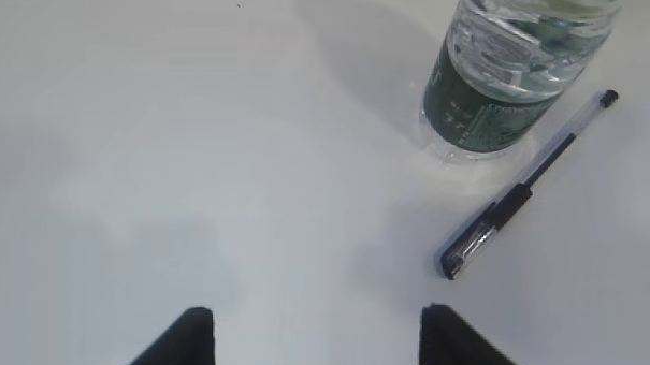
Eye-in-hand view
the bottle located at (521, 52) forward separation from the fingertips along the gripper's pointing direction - 10.9 cm
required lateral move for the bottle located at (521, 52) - right
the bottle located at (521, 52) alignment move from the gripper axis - right: 7.9 cm; up: 5.4 cm
